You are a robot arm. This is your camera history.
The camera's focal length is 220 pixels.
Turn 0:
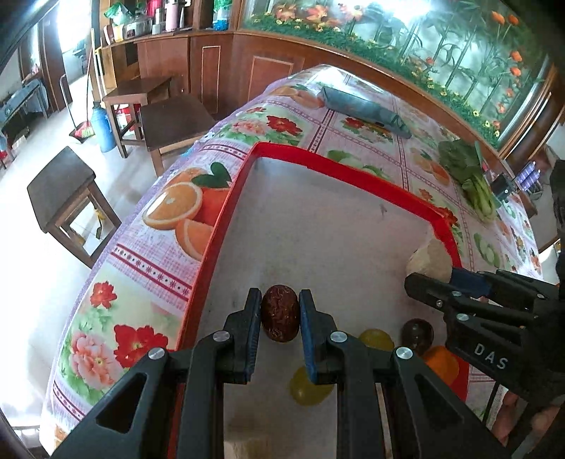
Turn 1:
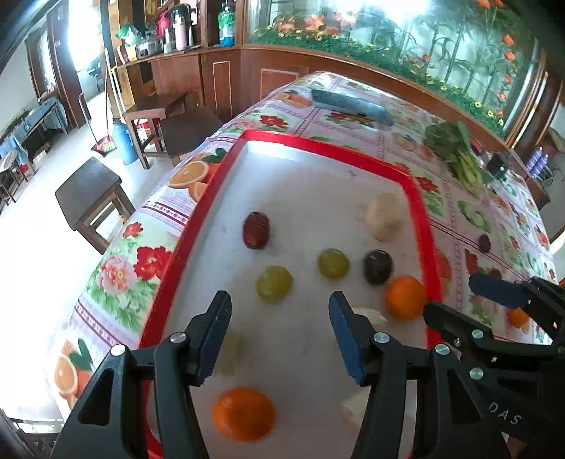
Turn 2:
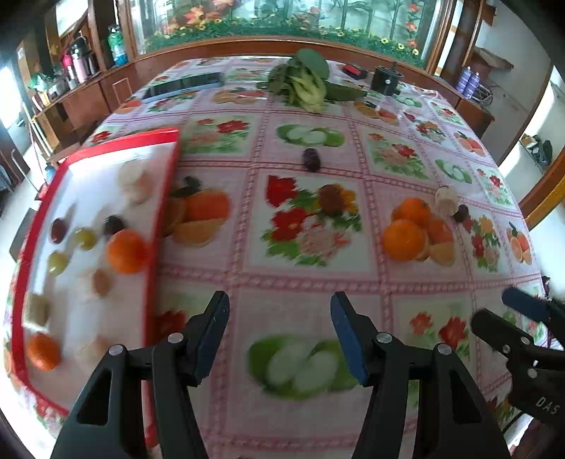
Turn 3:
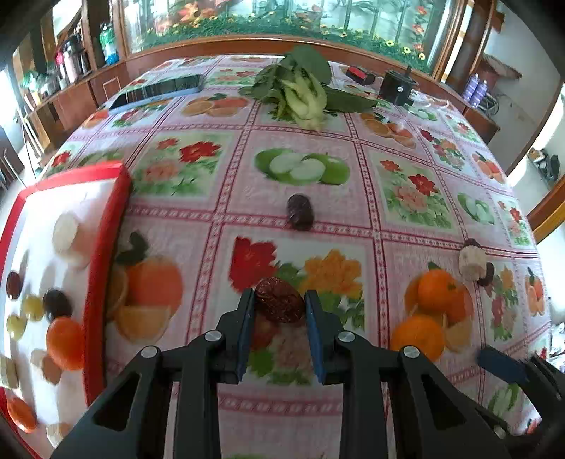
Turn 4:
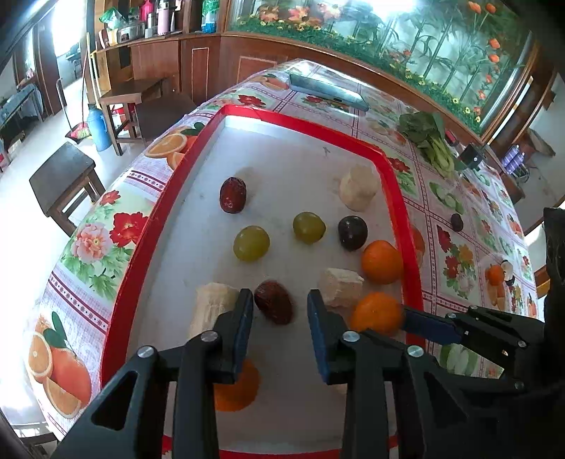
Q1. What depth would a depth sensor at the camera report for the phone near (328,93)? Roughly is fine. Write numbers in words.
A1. thirty-four centimetres

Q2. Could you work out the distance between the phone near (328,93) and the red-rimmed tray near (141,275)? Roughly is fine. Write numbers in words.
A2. forty-one centimetres

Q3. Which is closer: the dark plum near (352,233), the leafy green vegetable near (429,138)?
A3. the dark plum

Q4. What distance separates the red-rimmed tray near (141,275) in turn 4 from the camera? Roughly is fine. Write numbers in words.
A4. twelve centimetres

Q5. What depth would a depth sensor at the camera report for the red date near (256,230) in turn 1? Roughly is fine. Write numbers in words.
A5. sixteen centimetres

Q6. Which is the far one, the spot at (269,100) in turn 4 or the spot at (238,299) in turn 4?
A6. the spot at (269,100) in turn 4

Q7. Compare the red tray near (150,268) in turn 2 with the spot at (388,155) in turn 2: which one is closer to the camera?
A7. the red tray near (150,268) in turn 2

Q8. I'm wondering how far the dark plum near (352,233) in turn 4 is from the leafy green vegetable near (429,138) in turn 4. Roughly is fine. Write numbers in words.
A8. thirty-three centimetres

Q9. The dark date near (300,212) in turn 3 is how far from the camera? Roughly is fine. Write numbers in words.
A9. fifteen centimetres

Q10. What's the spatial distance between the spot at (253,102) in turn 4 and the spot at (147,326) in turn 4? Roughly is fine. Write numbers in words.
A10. thirty-one centimetres

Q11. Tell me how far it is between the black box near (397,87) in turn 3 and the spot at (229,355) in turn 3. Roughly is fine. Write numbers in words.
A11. forty-five centimetres

